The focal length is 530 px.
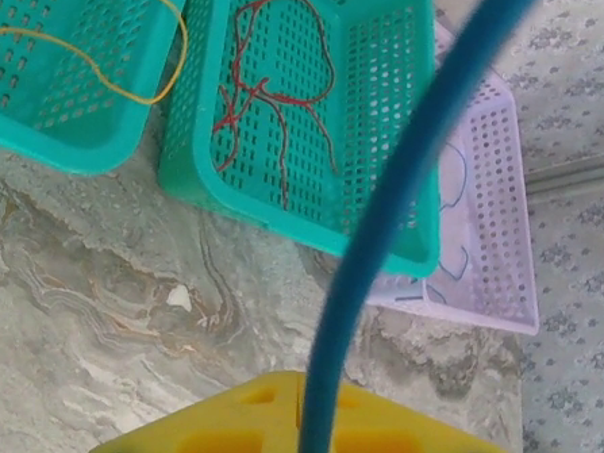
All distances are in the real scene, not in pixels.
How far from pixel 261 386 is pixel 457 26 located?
25.84 inches

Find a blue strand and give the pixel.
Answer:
(419, 148)

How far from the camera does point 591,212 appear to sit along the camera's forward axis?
34.34 inches

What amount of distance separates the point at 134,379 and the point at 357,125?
32.8 cm

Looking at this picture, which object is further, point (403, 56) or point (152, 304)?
point (403, 56)

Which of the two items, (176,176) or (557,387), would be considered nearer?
(176,176)

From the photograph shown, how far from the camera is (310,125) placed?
1.744ft

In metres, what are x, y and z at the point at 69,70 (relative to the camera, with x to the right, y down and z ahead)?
(-0.148, -0.099, 0.329)

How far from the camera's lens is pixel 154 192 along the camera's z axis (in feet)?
1.300

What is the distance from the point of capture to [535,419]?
819 millimetres

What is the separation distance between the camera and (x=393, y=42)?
554 millimetres

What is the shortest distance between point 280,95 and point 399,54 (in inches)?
5.48

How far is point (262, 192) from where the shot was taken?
0.468 m

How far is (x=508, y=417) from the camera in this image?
729 millimetres

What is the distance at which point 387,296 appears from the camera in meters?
0.521

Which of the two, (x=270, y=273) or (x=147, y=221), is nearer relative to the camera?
(x=147, y=221)

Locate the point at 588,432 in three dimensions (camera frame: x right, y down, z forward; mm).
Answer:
(405, 290, 766)

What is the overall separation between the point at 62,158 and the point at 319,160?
0.319 meters
